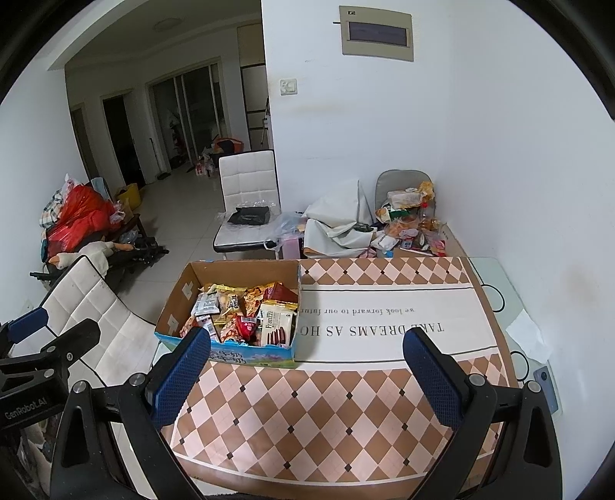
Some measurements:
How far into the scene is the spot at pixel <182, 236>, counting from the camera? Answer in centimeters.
219.7 centimeters from the camera.
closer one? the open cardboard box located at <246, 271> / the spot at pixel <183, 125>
The open cardboard box located at <246, 271> is closer to the camera.
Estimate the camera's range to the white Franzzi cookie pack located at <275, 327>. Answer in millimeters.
I'd estimate 478 millimeters.
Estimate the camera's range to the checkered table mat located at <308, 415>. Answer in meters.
Somewhere near 0.413 meters.
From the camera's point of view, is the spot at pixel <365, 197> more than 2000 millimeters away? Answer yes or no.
No
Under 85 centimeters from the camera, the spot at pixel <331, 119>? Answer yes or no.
No
